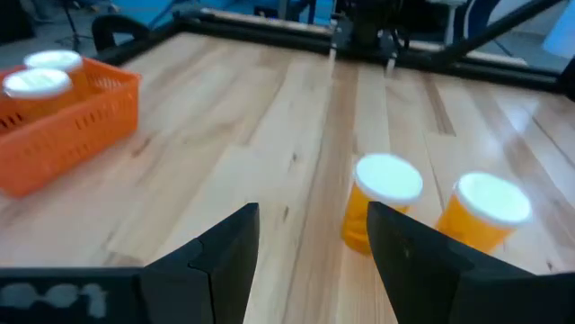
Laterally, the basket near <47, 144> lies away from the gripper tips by 8.0 in to the left.
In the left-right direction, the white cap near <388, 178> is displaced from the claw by 2.1 in to the right.
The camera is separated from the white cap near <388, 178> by 7.4 in.
